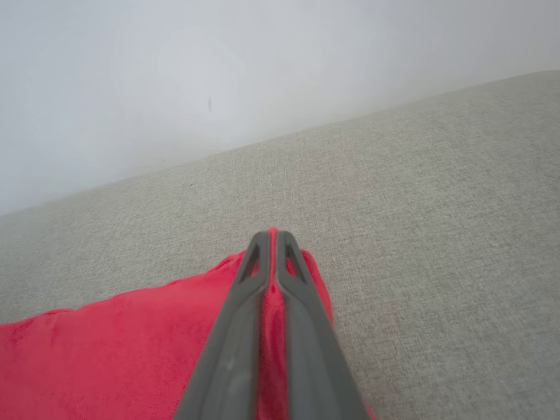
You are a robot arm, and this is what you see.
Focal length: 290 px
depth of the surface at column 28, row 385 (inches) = 6
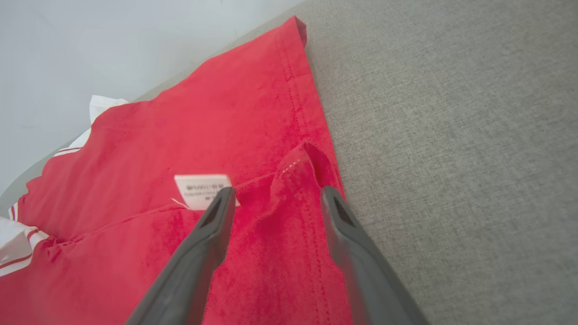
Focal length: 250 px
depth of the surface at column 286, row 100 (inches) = 7
